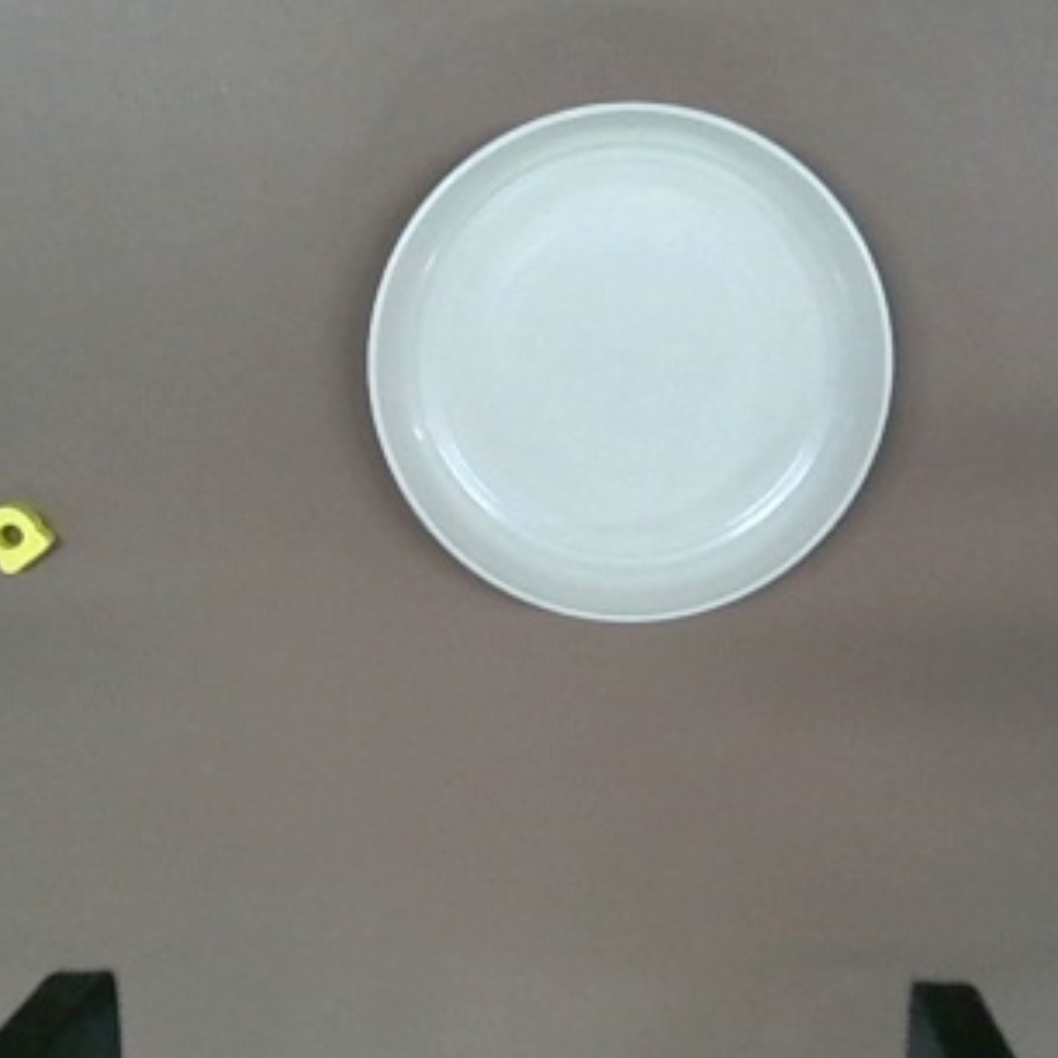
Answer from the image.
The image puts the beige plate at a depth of 52.4cm.
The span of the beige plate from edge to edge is 19.9cm.
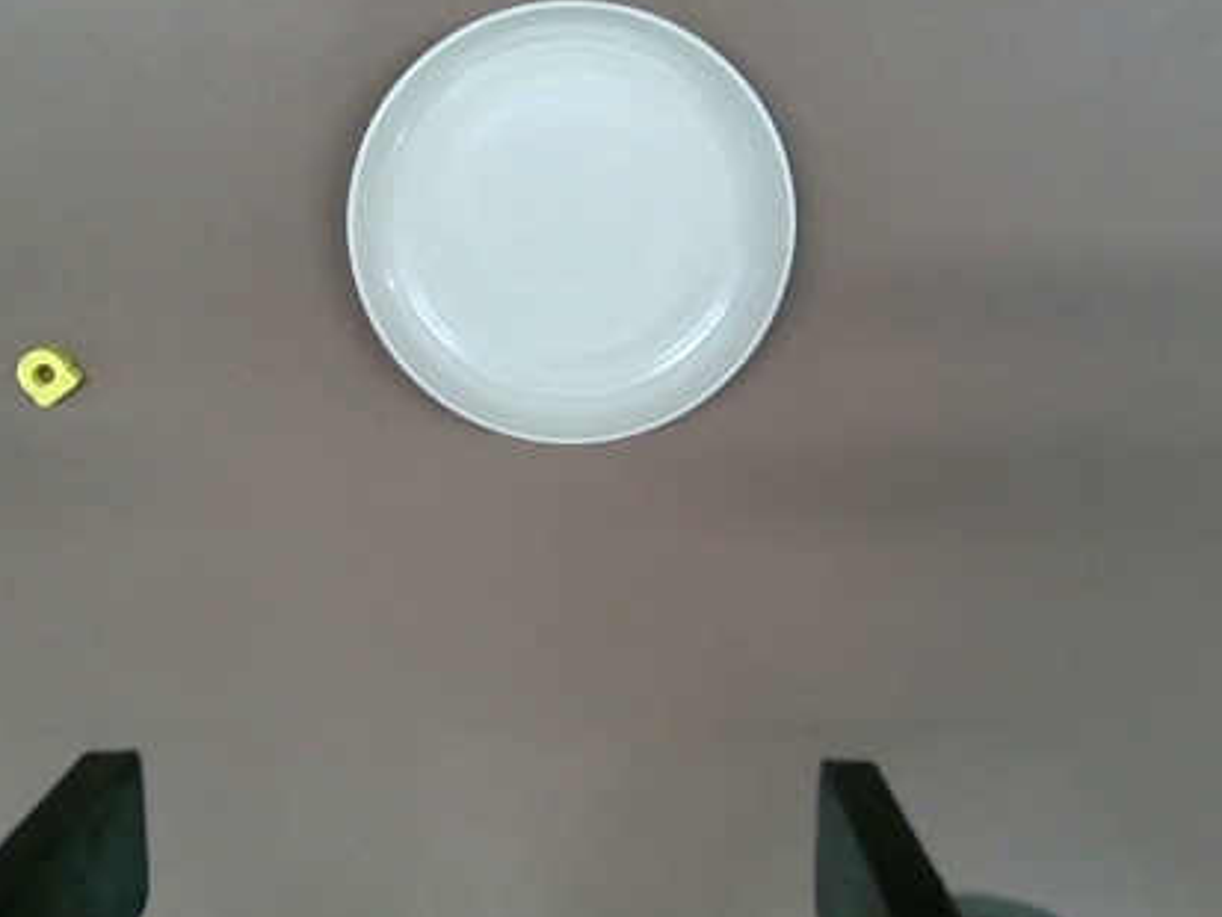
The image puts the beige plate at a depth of 52.6cm.
